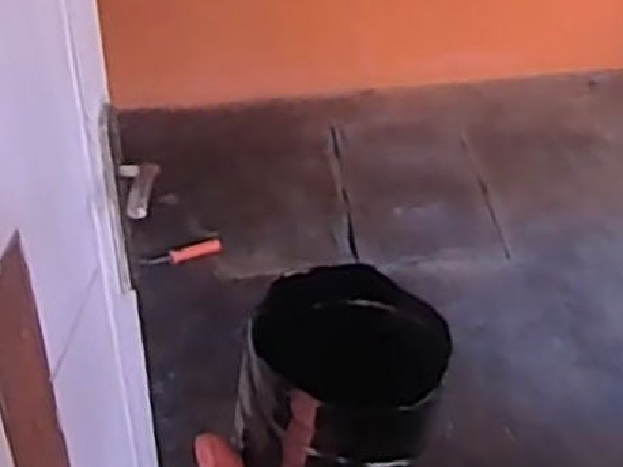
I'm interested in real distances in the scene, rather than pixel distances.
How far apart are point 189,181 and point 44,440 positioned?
6.434ft

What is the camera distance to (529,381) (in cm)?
210.5

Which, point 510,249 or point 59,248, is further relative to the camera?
point 510,249

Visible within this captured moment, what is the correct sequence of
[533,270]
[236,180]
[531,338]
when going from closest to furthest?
[531,338]
[533,270]
[236,180]

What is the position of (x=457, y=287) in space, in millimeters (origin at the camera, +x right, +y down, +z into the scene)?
(352, 130, 2325)

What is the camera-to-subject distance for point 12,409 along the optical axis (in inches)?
32.74

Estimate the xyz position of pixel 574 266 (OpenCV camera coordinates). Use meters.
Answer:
(0.671, 0.083, 2.452)

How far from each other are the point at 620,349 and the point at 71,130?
1.559m

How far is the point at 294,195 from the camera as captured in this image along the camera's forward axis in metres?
2.734

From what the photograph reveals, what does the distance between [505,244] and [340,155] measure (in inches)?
24.13

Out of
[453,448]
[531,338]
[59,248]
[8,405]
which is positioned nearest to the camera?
[8,405]

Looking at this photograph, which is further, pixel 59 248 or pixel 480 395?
pixel 480 395

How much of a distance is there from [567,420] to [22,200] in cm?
146.1

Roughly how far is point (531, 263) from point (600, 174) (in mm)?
539

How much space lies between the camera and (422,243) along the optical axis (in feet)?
8.337

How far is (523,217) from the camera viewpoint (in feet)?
8.769

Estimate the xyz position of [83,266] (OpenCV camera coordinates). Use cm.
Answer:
(-23.8, 3.4, 103.3)

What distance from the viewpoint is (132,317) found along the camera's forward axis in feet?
3.995

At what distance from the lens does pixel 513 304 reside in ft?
7.443

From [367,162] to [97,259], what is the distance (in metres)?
1.806

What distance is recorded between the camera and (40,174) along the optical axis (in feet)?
2.913

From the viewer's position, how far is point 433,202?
2.636 meters

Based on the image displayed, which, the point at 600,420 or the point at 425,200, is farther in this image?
the point at 425,200
